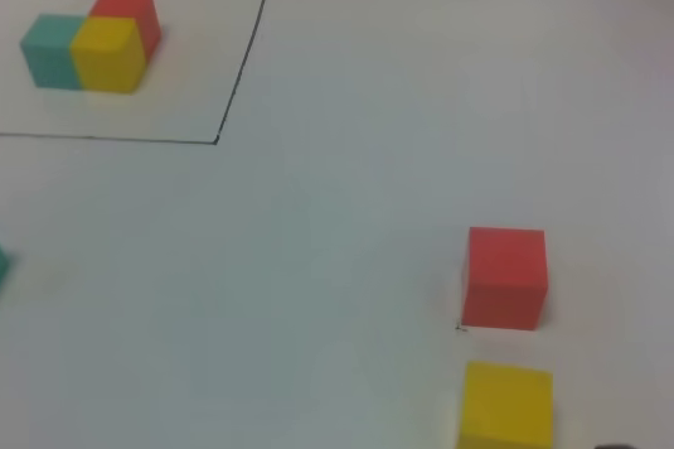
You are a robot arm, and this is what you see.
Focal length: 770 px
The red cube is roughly 4.1 cm across.
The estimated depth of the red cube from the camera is 40.5 cm.
